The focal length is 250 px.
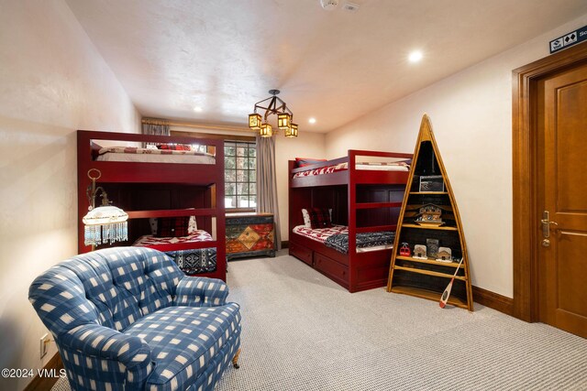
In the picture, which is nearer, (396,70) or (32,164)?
(32,164)

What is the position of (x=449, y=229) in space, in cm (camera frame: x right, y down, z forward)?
(161, 35, 256)

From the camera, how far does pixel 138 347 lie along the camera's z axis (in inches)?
39.1

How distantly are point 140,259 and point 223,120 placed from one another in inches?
130

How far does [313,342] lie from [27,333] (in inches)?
68.6

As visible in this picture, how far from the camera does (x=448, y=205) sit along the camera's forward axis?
270 cm

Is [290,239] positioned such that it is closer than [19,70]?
No

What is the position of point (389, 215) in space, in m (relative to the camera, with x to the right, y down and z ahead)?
(1.47, 0.31, 3.81)

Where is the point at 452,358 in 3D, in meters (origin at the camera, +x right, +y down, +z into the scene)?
(1.09, 1.12, 1.70)

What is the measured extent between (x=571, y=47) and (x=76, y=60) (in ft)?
12.5

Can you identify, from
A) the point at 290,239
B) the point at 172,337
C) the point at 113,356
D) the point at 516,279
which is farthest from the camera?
the point at 290,239

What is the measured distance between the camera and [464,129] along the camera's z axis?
270cm

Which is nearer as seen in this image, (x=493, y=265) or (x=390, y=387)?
(x=390, y=387)

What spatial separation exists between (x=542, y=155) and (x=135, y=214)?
3552mm

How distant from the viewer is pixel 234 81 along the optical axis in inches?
114

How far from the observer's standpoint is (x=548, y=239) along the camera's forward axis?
2.15 metres

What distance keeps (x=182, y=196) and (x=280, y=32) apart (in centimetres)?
280

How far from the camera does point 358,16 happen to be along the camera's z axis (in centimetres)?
187

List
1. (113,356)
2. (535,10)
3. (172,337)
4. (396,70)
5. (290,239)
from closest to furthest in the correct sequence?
1. (113,356)
2. (172,337)
3. (535,10)
4. (396,70)
5. (290,239)

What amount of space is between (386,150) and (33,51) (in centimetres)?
375

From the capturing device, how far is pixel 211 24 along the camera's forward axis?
76.2 inches

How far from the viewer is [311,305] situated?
2547mm

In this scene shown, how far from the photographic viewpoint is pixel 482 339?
192 cm
